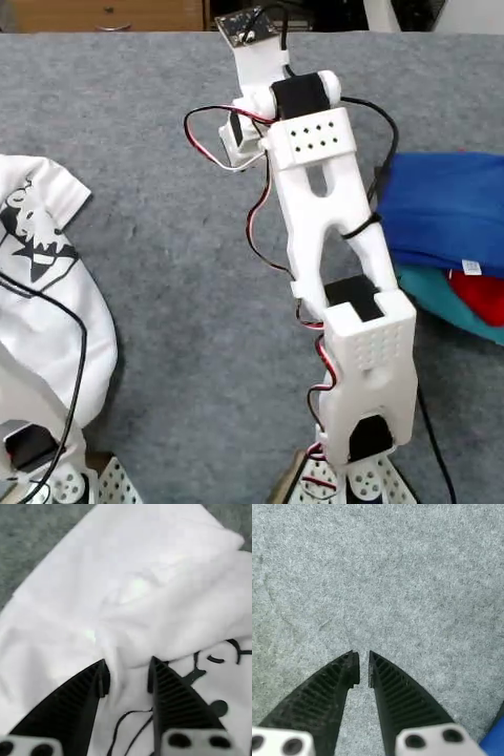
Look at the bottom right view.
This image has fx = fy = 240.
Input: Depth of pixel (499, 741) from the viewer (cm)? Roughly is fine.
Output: Somewhere near 20 cm.
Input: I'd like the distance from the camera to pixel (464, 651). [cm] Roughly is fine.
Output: Approximately 23 cm.
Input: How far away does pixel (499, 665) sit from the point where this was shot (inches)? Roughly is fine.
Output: That's 9 in.
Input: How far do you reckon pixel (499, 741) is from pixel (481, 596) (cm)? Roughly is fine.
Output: approx 13 cm
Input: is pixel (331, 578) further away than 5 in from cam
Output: yes
